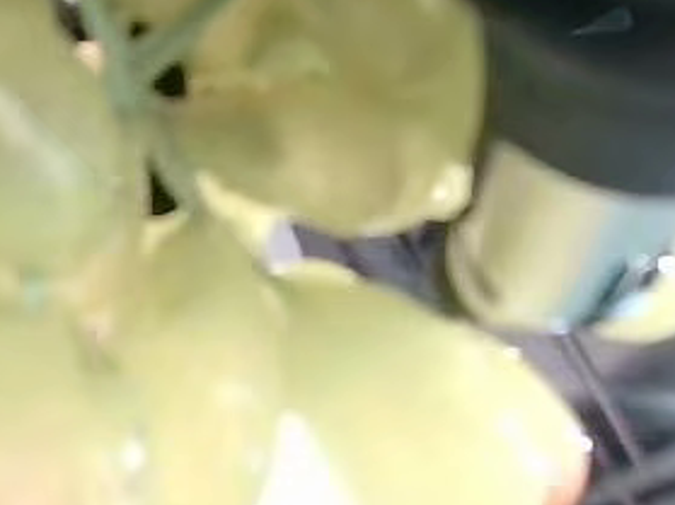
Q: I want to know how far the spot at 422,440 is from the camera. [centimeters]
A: 8
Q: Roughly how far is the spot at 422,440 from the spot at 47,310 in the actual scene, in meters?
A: 0.04
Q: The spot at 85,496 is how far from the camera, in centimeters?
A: 6
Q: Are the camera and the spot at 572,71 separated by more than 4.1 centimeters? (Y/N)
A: Y
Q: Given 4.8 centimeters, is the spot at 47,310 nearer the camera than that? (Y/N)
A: N
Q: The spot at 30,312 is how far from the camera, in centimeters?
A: 6
